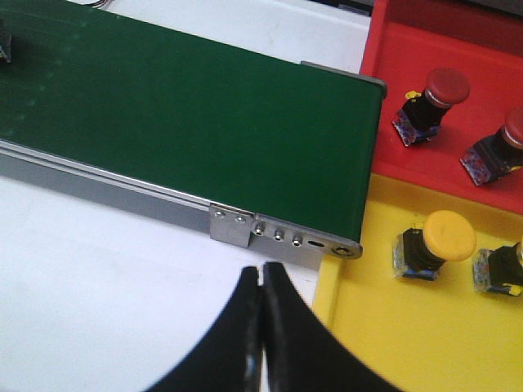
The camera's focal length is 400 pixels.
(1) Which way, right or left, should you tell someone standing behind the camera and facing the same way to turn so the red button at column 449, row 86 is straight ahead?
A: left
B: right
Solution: B
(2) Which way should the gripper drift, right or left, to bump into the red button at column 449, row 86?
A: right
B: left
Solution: A
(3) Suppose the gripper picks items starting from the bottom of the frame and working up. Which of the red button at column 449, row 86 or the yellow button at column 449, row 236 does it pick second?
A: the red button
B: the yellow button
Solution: A
